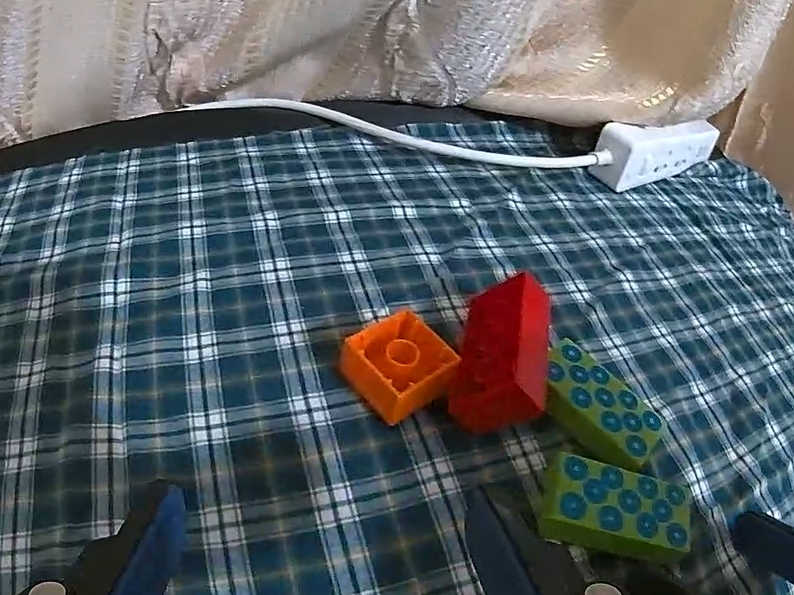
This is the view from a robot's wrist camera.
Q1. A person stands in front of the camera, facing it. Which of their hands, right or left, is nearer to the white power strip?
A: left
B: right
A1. A

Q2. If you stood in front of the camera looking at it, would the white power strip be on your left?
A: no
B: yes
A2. B

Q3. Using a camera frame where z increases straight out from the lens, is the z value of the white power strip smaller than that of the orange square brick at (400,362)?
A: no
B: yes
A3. A

